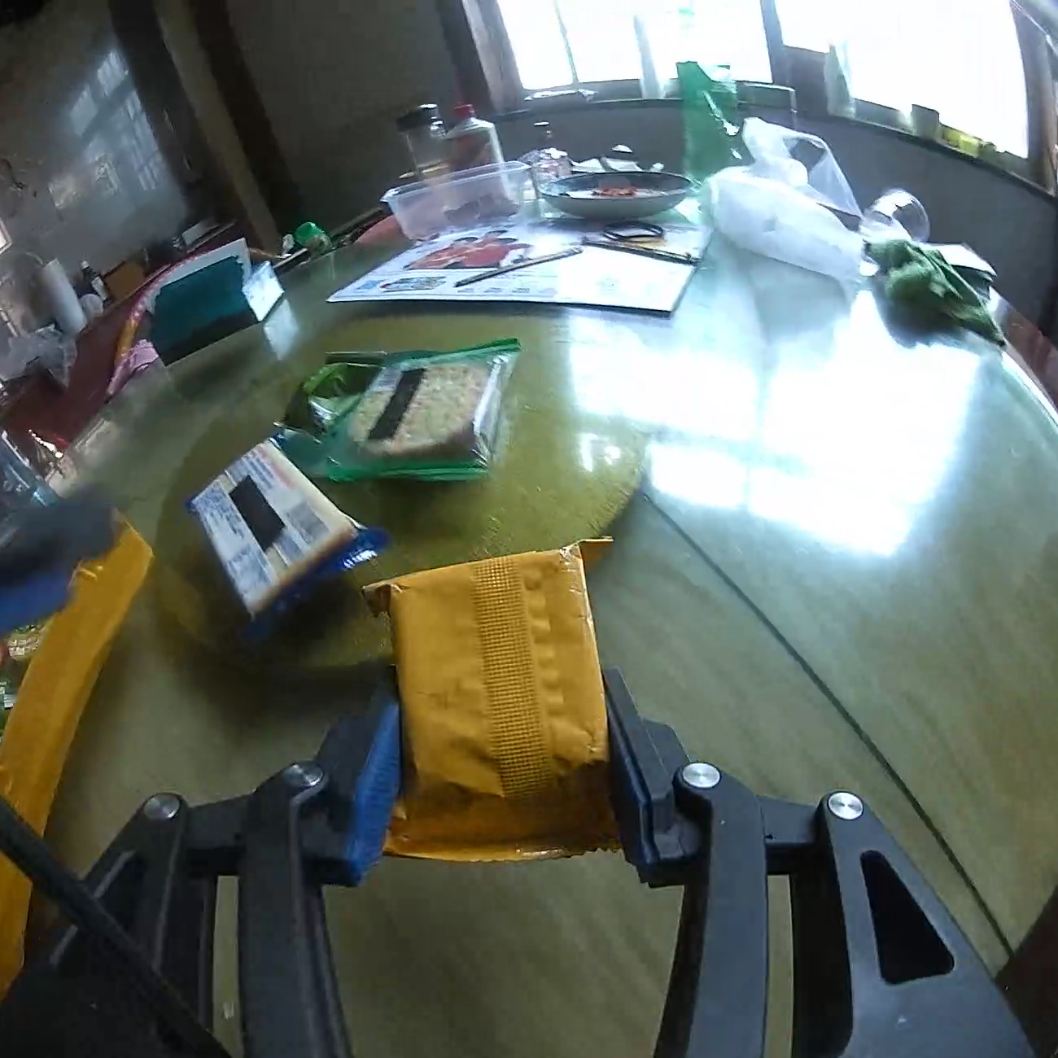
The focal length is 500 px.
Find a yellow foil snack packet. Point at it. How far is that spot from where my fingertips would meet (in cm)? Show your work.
Where the fingertips would meet: pixel (506, 688), depth ≈ 12.9 cm
Yellow foil snack packet: pixel (496, 652), depth ≈ 10.3 cm
Ahead = object depth - fingertip depth = 10.3 - 12.9 = -2.6 cm
Right of the fingertips ≈ -0.2 cm
Down from the fingertips ≈ -1.5 cm
Total distance = √(ahead² + right² + down²) = √((-2.6)² + (-0.2)² + (-1.5)²) = 3.0 cm
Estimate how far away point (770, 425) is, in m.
0.230
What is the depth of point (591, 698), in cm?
9.9
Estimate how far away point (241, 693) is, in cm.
21.2
